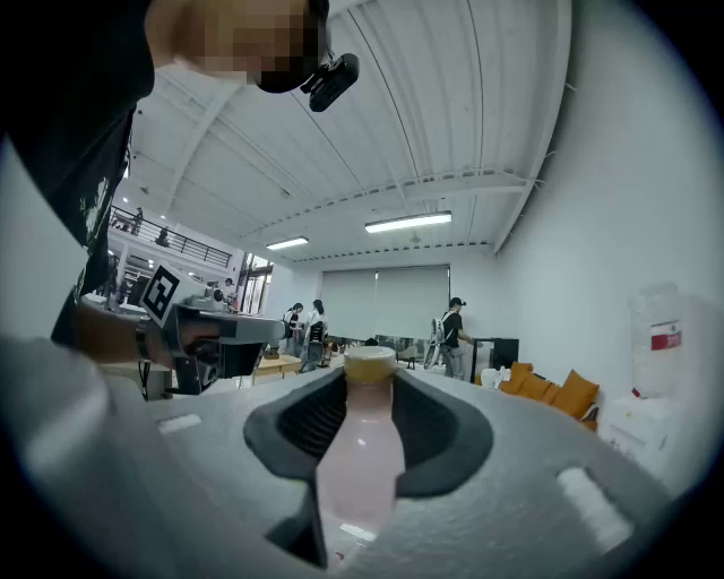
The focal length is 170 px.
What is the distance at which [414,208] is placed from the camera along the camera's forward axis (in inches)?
101.59

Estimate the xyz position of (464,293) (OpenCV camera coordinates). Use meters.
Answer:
(2.257, 0.171, 3.498)

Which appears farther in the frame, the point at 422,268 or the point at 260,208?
the point at 422,268

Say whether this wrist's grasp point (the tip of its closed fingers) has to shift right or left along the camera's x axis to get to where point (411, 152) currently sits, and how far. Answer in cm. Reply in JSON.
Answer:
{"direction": "right", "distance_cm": 53.8}

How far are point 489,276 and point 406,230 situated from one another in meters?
2.135

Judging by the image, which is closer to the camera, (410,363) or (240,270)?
(410,363)

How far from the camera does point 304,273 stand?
18.066ft

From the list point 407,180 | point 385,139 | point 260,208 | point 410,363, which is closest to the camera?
point 385,139

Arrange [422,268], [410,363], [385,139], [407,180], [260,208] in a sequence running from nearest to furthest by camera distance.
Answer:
[385,139] < [407,180] < [260,208] < [410,363] < [422,268]

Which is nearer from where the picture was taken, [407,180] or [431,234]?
[407,180]

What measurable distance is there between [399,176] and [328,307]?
4.099 metres

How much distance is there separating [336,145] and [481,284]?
3749 millimetres

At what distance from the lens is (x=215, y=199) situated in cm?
241.6

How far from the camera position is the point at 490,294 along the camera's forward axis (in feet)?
10.529

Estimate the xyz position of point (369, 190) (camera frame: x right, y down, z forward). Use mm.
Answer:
(78, -1394, 2292)

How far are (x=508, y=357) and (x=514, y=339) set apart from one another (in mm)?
318

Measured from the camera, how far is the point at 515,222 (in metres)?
2.270

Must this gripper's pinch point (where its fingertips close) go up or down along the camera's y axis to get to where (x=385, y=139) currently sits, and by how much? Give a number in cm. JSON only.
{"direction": "up", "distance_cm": 161.7}

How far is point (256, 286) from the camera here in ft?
18.215

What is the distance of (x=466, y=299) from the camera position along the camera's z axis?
345.1cm

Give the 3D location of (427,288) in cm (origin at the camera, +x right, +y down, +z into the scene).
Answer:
(156.9, 7.7, 408.1)

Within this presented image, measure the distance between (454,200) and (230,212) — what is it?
13.894 ft

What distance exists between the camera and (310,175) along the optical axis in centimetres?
206.3

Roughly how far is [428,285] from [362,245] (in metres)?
1.921

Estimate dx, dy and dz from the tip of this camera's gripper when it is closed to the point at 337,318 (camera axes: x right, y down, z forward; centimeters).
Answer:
(-77.6, 91.5, 485.9)

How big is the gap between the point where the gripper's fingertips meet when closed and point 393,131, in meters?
2.086

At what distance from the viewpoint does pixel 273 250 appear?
489.8 cm
